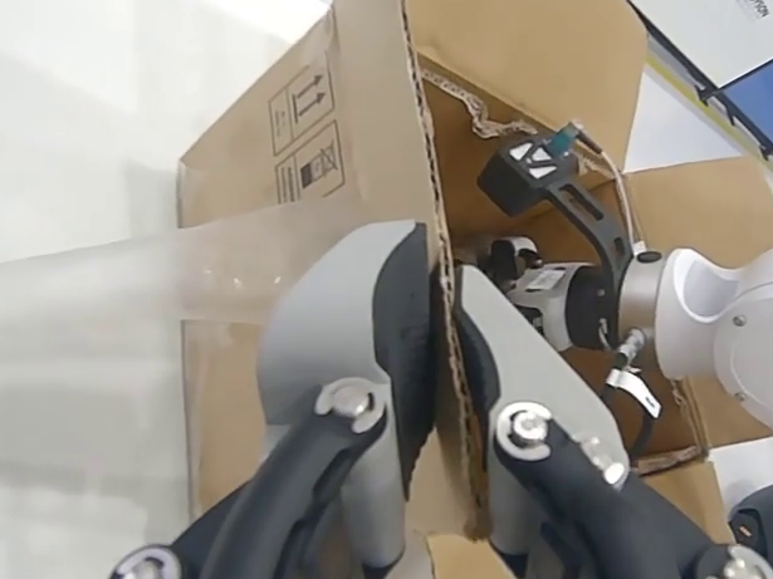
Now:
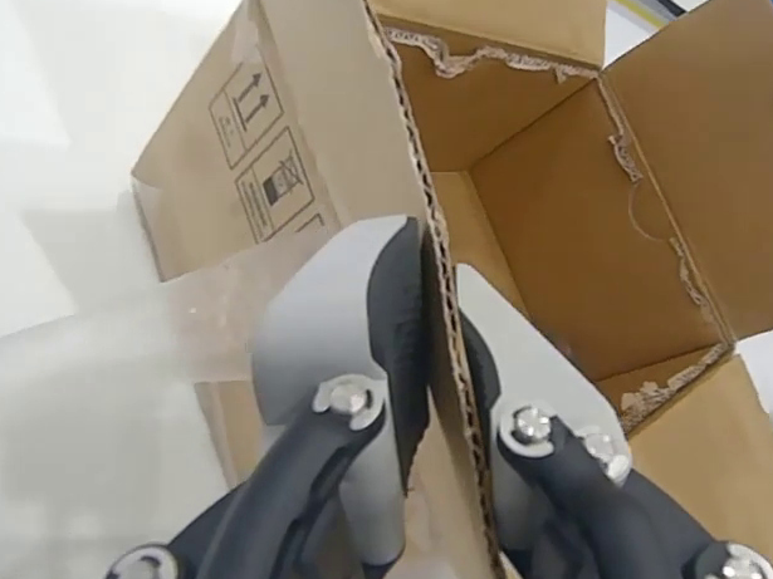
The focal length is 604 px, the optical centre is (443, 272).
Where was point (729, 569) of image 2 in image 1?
on the gripper
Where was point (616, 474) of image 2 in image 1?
on the gripper
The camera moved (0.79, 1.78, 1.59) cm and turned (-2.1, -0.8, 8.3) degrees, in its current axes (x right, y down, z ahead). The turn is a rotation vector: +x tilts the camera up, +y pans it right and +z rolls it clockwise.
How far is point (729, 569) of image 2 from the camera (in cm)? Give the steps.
In image 1: it moves with the camera, so can't triangulate
Depth by eye: about 7.4 cm
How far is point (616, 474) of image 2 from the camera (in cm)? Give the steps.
In image 1: it moves with the camera, so can't triangulate
Depth by eye: about 8.6 cm
